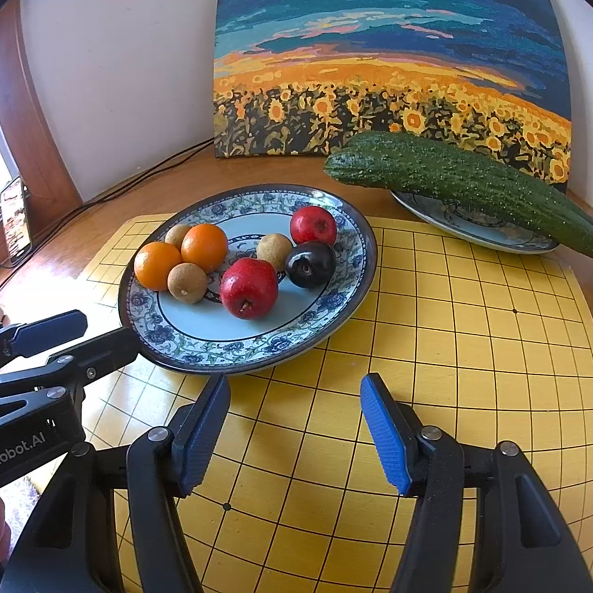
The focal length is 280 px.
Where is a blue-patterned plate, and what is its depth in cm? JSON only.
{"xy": [341, 314], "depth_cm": 13.4}
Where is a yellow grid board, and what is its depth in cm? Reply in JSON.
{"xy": [470, 329], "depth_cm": 13.8}
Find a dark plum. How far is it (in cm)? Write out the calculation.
Location: (309, 264)
Endpoints: (285, 265), (335, 265)
Size in the image = 335 - 285 = 50 px
Actual size ~ 2.7 cm
Depth = focal length * actual size / size in the image = 280 * 2.7 / 50 = 15.1 cm
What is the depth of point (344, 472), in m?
0.103
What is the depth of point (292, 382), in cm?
13.3
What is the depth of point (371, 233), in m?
0.166
